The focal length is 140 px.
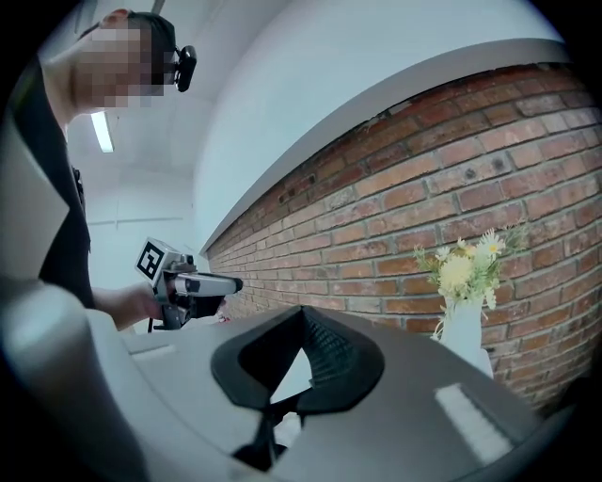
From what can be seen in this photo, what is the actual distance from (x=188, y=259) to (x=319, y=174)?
474 millimetres

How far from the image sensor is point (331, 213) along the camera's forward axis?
1.560 ft

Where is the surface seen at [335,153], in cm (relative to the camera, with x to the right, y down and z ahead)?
(11.2, -28.9, 43.7)

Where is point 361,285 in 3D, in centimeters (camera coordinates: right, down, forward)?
(18.6, 14.9, 41.7)

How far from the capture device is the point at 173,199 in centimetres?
214.7

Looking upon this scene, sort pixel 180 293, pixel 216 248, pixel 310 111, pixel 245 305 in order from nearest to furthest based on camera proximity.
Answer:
pixel 180 293 < pixel 310 111 < pixel 245 305 < pixel 216 248

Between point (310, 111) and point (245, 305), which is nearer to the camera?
point (310, 111)

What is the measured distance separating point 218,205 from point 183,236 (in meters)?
1.99

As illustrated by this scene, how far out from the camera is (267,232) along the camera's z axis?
0.76 meters

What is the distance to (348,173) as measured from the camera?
41.6cm

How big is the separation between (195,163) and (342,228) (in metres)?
3.23

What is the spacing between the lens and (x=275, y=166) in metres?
0.47

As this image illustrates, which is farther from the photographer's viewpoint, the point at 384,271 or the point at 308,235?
the point at 308,235

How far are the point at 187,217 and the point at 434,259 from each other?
10.629 feet

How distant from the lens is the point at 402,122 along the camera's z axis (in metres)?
0.28

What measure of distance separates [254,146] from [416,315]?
0.84 m

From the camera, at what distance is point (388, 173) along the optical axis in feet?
1.09

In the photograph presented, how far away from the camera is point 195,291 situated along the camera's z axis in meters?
0.18

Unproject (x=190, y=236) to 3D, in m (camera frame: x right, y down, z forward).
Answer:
(-2.080, -0.032, 2.239)

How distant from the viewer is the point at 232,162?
2.364 feet

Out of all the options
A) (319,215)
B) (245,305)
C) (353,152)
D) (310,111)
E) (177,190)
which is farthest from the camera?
(177,190)

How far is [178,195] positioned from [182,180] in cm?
36.7

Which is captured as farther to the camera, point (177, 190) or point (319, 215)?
point (177, 190)
